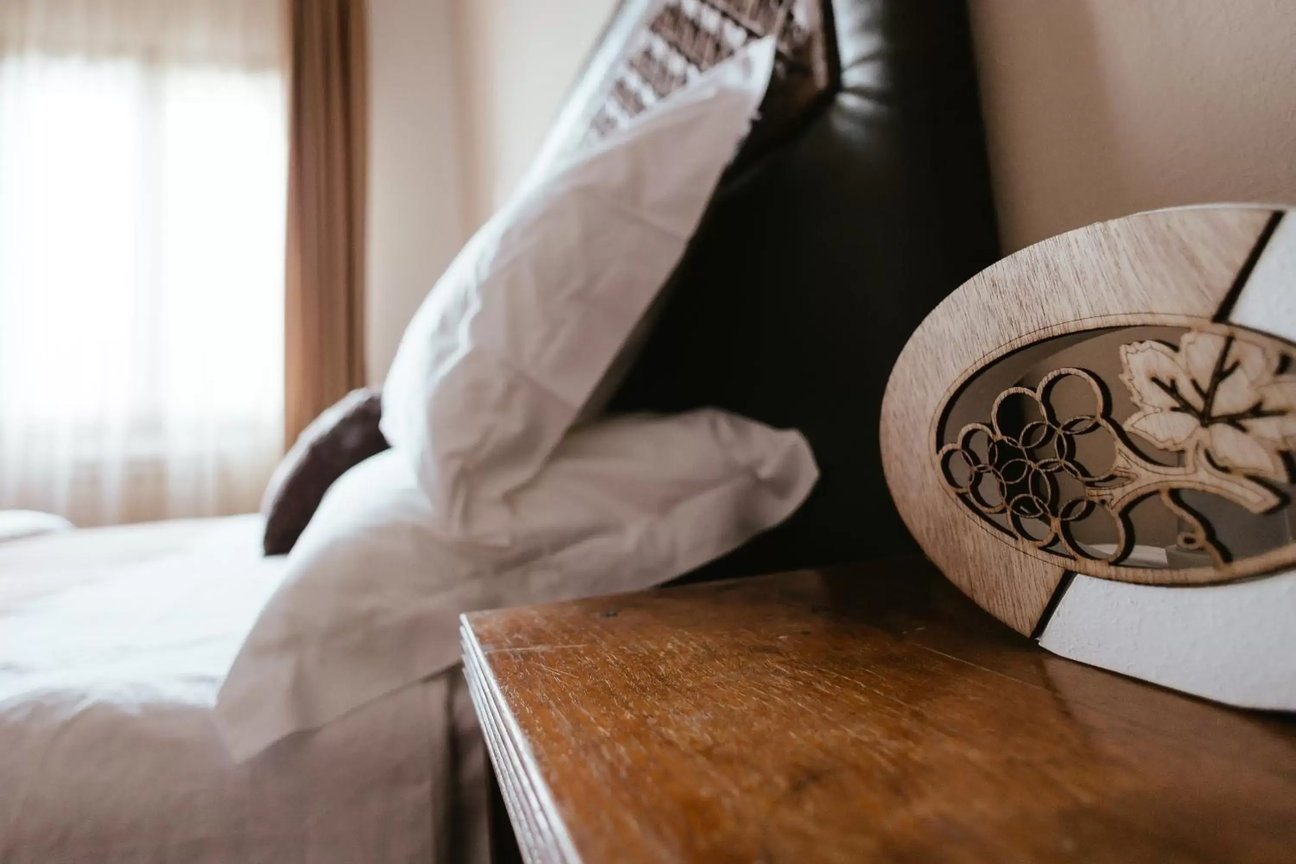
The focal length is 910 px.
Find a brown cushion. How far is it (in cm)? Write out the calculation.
Location: (319, 465)
Edges: (262, 544), (376, 390)
Apparent size = √((376 − 262)² + (544 − 390)²) = 192 px
Real size ≈ 20.0 cm
Depth = focal length × real size / apparent size = 910 × 20.0 / 192 = 94.8 cm
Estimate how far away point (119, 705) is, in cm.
44.4
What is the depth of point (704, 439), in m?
0.547
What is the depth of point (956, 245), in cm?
47.3
